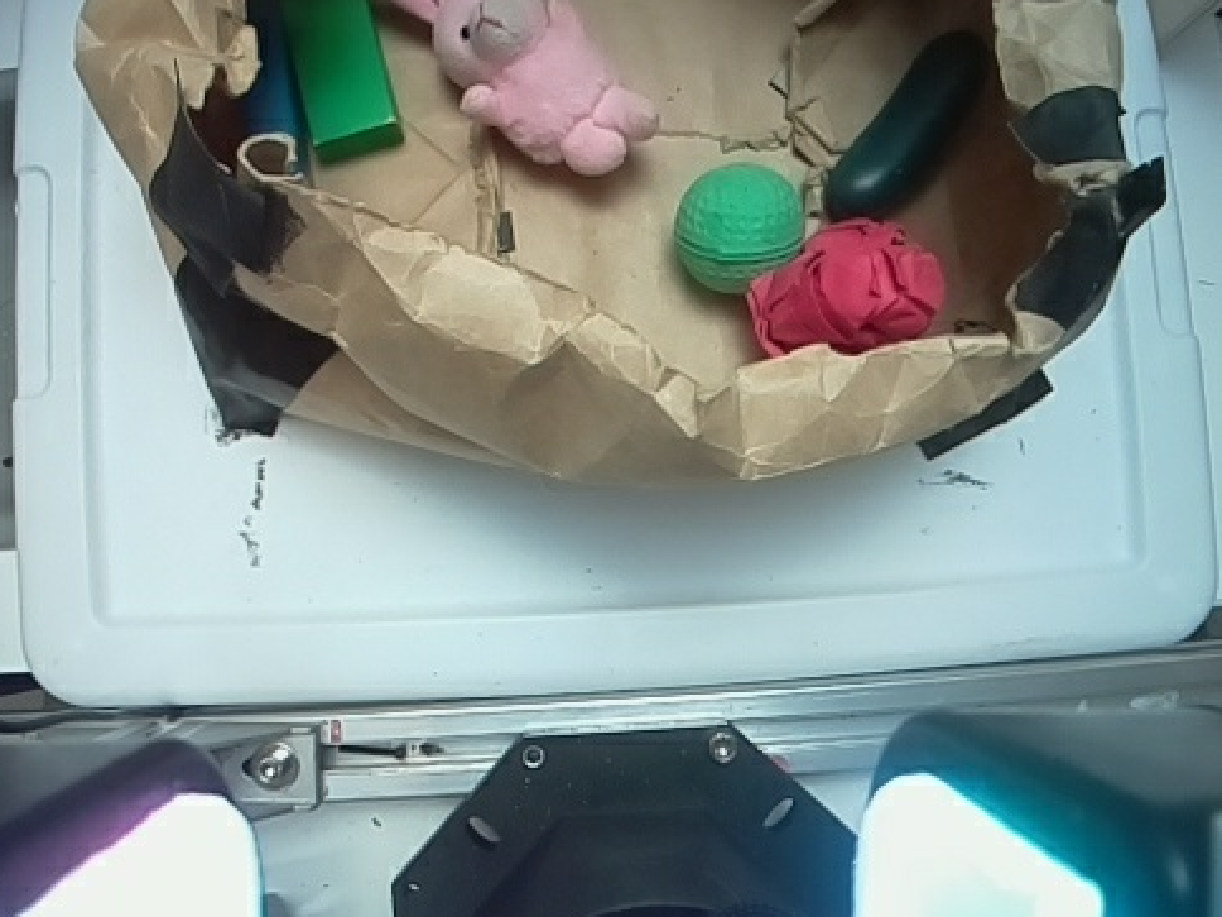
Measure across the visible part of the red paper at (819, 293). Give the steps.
True size ≈ 6.1 cm
Edges: (751, 309), (943, 266)
Size in the image = sqrt((943 - 751)^2 + (309 - 266)^2) = 197 px
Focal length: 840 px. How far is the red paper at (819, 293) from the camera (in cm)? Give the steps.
Distance from the camera = focal length * true size / size in the image = 840 * 6.1 / 197 = 26.0 cm
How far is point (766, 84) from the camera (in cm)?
29.2
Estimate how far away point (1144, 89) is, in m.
0.28
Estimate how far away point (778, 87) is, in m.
0.29
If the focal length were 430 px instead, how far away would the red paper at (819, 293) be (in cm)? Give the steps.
Distance from the camera = focal length * true size / size in the image = 430 * 6.1 / 197 = 13.3 cm
